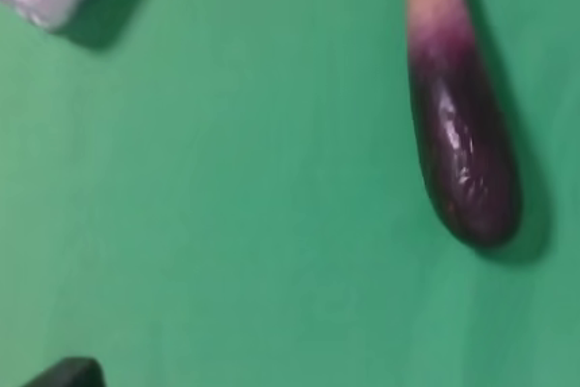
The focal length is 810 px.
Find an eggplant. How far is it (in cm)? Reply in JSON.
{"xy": [467, 159], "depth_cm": 35.0}
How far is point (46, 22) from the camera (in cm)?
38.6
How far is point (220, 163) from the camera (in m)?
0.391
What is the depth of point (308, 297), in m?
0.375
